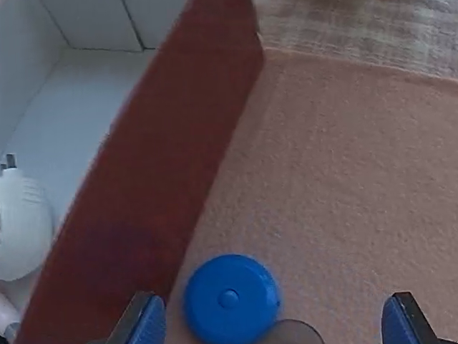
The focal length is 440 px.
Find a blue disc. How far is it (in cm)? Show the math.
Location: (232, 300)
Edge pixels: (196, 335), (264, 267)
Span in pixels = √((264 - 196)² + (335 - 267)²) = 96 px
Actual span ≈ 5.0 cm
Depth = focal length × actual span / span in pixels = 440 × 5.0 / 96 = 22.9 cm
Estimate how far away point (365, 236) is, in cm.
23.9
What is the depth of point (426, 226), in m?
0.24
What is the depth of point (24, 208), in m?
0.22
